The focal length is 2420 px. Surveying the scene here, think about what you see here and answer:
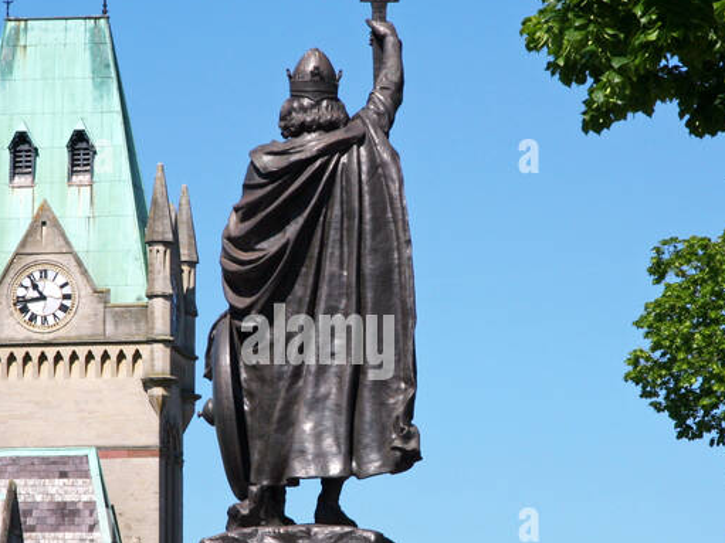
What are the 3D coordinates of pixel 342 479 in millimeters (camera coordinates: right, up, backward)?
(-102, -1078, -12483)

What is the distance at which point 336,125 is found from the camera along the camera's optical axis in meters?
12.9

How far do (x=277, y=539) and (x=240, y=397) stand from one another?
2.63 ft

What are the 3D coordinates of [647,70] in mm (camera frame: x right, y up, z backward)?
(1871, 1319, -16036)

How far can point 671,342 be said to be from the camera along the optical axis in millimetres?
39691

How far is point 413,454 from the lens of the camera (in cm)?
1240

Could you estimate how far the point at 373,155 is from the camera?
12.8m

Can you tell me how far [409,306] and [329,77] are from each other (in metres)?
1.40

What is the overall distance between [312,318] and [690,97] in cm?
487

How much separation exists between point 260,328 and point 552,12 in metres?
4.61

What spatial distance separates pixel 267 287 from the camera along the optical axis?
1265cm

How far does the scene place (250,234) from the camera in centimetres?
1271

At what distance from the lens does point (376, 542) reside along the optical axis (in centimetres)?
1220

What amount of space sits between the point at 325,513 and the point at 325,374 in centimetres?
72

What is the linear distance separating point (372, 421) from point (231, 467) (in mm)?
818

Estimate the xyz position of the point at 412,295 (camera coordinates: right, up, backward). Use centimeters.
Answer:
(26, -13, -1253)

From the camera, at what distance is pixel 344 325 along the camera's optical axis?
12.5 metres

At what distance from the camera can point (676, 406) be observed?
39.6 metres
